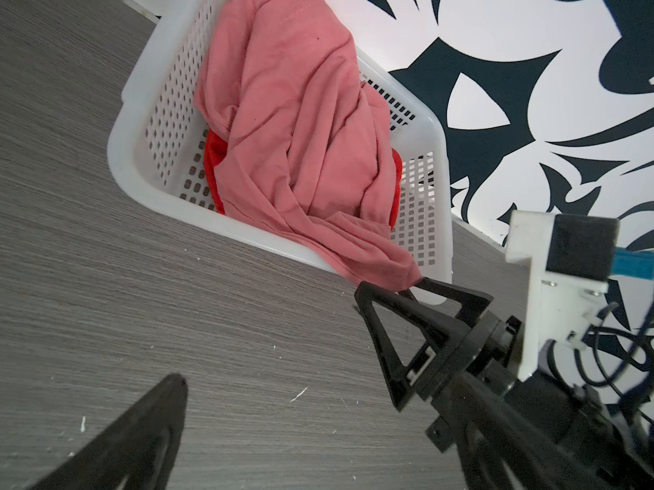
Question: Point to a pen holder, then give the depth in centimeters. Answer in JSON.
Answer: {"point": null, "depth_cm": null}

Question: Point to the salmon-pink t-shirt, then give the depth in centimeters. Answer in JSON.
Answer: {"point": [295, 148], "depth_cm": 27.6}

Question: Point to the basket. Answer in JSON.
Answer: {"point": [117, 144]}

